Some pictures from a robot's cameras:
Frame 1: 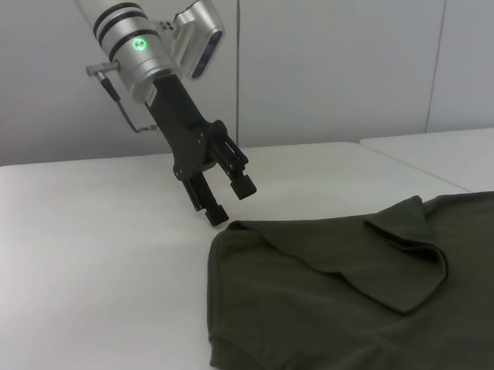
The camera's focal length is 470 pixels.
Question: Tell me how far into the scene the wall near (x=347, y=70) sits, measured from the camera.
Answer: roughly 85.0 cm

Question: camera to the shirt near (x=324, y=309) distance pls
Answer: roughly 35.7 cm

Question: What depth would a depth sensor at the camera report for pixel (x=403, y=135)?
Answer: roughly 93.1 cm

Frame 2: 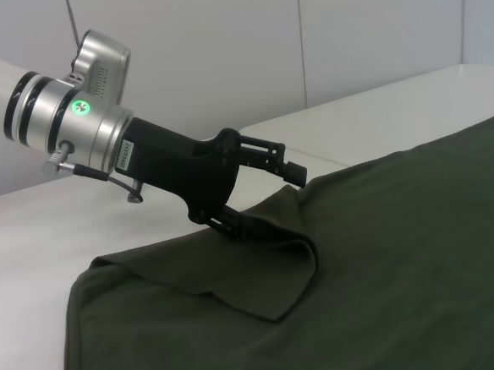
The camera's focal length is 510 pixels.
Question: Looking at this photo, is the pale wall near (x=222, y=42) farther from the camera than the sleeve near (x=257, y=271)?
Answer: yes

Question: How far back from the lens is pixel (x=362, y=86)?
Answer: roughly 103.0 cm

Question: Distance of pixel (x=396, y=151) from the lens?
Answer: roughly 65.1 cm

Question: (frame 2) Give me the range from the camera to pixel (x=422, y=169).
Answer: roughly 59.5 cm

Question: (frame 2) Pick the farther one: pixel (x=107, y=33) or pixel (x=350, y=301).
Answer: pixel (x=107, y=33)

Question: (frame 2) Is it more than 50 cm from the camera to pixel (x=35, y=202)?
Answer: yes

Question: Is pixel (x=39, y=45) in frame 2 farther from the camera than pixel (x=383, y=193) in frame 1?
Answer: yes

